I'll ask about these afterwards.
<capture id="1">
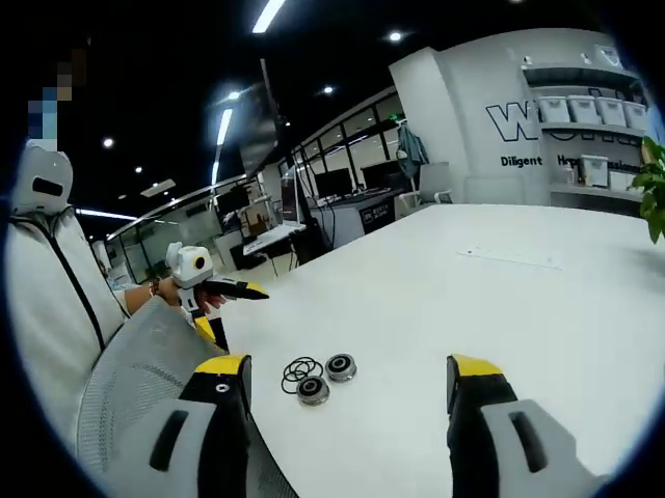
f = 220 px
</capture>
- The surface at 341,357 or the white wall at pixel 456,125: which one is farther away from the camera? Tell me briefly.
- I'd go with the white wall at pixel 456,125.
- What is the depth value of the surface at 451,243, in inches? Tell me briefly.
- 23.7 in, roughly.
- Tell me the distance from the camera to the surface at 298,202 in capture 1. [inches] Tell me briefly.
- I'd say 33.0 in.
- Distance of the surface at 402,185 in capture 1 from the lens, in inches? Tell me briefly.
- I'd estimate 104.1 in.
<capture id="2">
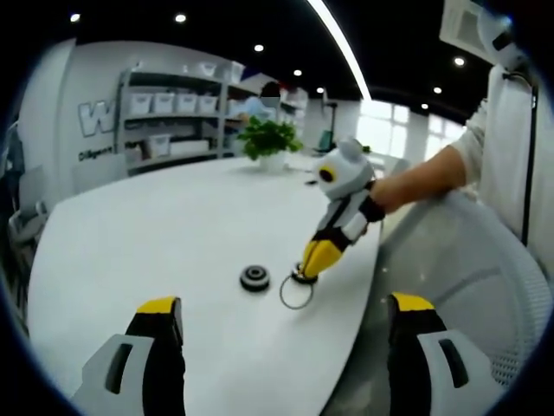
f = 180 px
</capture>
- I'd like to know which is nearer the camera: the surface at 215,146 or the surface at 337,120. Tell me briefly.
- The surface at 215,146, by the look of it.
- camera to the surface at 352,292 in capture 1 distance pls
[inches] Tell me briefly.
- Maybe 19.6 in.
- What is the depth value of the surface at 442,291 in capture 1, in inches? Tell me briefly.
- Depth: 15.7 in.
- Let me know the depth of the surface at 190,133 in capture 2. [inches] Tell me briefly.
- I'd estimate 101.2 in.
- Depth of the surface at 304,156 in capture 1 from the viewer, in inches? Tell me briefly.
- The surface at 304,156 in capture 1 sits about 191.0 in away.
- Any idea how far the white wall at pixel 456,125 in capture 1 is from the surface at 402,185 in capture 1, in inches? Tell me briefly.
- My estimate is 41.6 in.
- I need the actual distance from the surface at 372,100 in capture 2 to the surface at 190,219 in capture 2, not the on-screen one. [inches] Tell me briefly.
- The distance is about 226.7 in.
